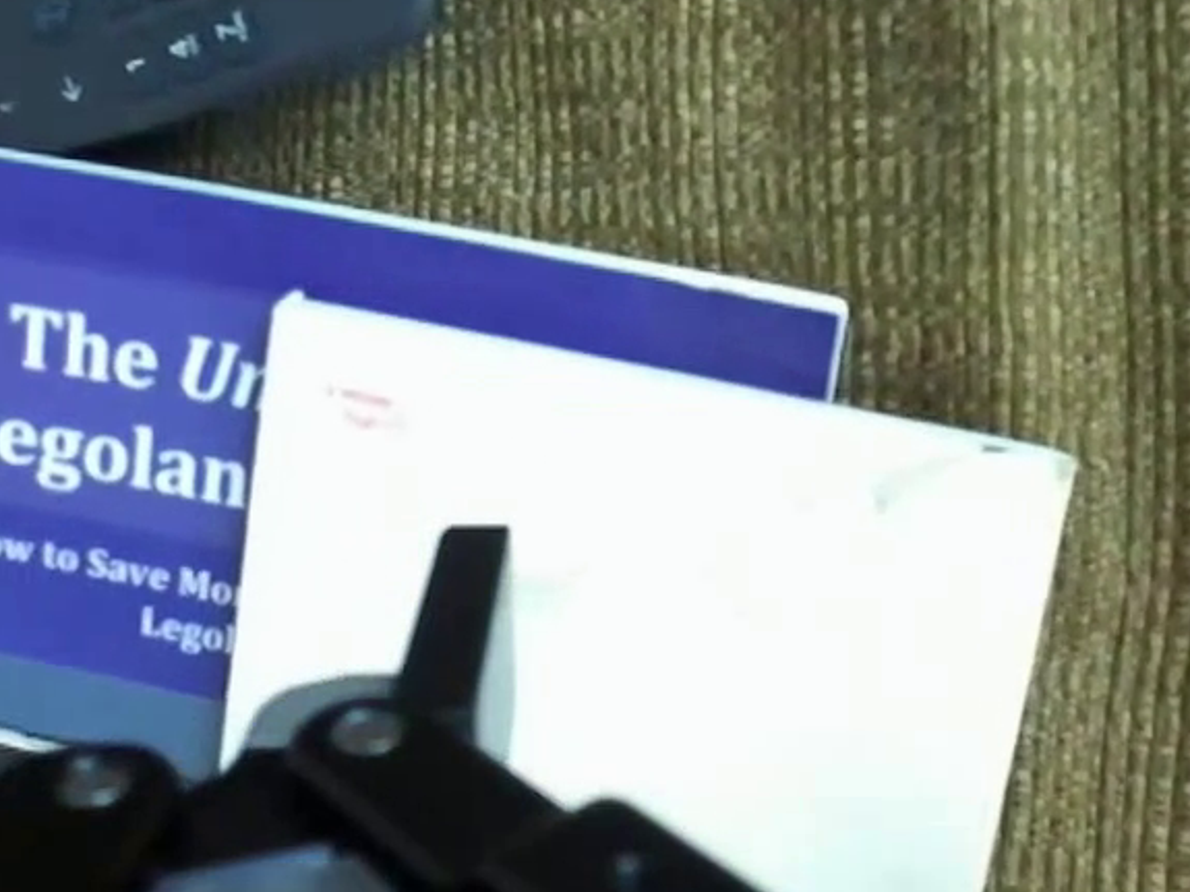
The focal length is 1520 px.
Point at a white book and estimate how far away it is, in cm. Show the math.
Location: (777, 553)
Edges: (246, 548), (1021, 707)
Size in the image = √((1021 − 246)² + (707 − 548)²) = 791 px
True size ≈ 12.7 cm
Depth = focal length × true size ÷ size in the image = 1520 × 12.7 ÷ 791 = 24.4 cm
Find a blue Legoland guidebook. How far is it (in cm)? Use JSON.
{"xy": [106, 274], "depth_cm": 25.2}
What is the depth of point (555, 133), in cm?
24.5
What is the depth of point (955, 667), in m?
0.226
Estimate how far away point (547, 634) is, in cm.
24.4
